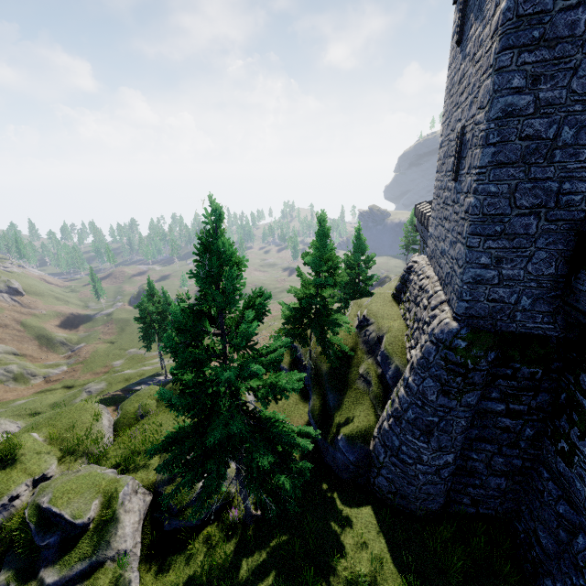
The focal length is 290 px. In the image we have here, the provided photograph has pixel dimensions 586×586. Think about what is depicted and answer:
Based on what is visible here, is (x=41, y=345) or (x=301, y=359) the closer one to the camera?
(x=301, y=359)

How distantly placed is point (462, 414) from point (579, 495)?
11.9 feet

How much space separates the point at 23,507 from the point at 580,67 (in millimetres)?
24134

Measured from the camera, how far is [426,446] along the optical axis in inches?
434

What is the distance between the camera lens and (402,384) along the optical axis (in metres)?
12.3

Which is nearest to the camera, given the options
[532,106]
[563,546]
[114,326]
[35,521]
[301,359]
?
[532,106]

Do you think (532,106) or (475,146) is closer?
(532,106)

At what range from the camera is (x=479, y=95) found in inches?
373

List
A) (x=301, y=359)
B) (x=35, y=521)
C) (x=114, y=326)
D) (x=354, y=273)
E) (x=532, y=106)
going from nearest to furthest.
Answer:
(x=532, y=106), (x=35, y=521), (x=301, y=359), (x=354, y=273), (x=114, y=326)

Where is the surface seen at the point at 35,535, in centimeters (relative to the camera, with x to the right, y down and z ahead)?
(-925, 869, 1052)

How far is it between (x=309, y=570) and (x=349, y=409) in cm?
681

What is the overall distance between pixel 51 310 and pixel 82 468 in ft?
275

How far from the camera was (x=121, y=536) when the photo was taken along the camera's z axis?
1066 centimetres

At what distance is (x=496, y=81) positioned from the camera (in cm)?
822

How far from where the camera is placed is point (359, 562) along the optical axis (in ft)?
33.5

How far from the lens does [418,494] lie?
37.7ft

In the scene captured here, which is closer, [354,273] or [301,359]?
[301,359]

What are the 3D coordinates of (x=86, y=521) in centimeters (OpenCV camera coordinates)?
(-743, 822, 1055)

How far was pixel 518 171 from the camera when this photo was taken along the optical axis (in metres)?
8.62

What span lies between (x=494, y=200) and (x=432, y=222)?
8676 millimetres

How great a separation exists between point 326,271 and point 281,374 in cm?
879

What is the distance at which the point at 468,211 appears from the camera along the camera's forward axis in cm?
988

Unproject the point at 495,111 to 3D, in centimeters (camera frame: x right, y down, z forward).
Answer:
(580, -520, 838)
